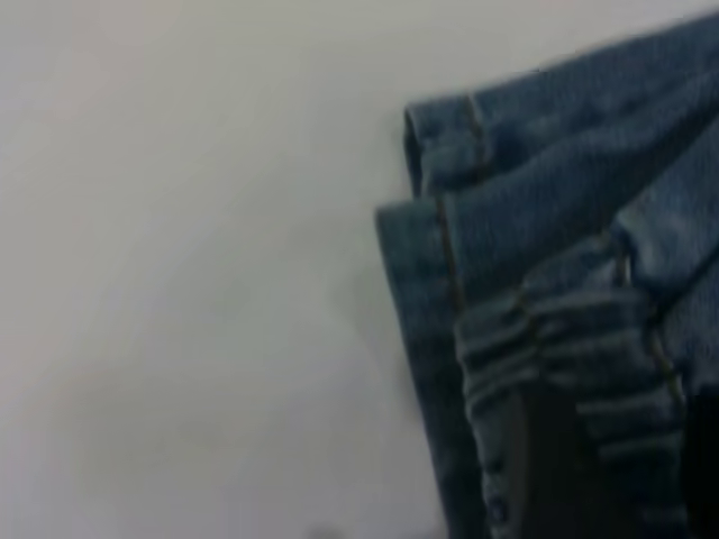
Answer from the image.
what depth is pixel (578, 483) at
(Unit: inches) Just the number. 3.6
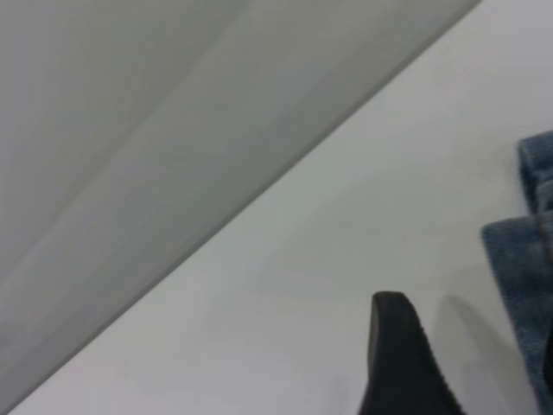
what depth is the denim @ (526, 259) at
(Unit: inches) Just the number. 5.7
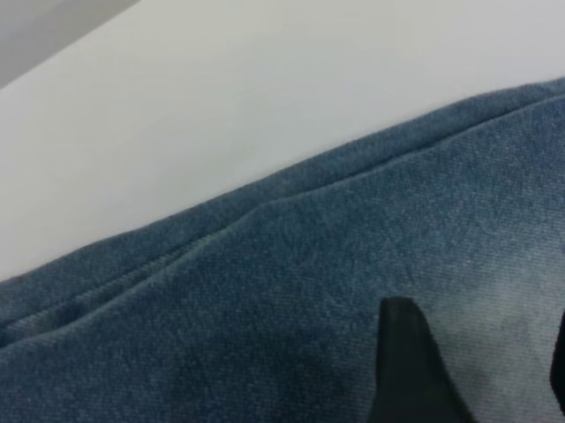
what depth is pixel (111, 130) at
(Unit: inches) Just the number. 7.5
